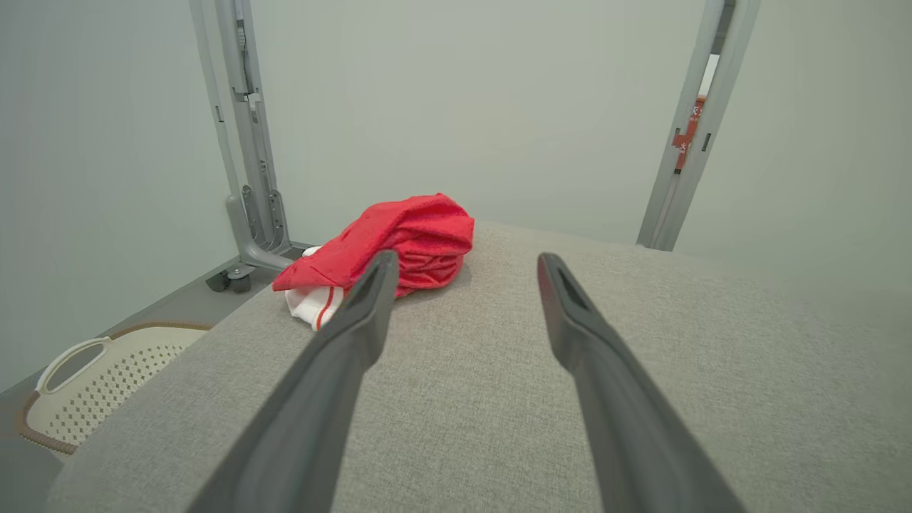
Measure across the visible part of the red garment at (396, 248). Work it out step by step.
Real size ≈ 17.8 cm
Endpoints: (284, 270), (472, 234)
Apparent size = sqrt((472 - 284)^2 + (270 - 234)^2) = 191 px
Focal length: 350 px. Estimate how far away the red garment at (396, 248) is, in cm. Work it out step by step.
Depth = focal length * real size / apparent size = 350 * 17.8 / 191 = 32.6 cm
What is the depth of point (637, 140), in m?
0.701
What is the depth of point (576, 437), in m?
0.224
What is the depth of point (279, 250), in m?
1.057
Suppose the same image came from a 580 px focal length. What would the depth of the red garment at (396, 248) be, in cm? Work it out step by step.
Depth = focal length * real size / apparent size = 580 * 17.8 / 191 = 54.1 cm
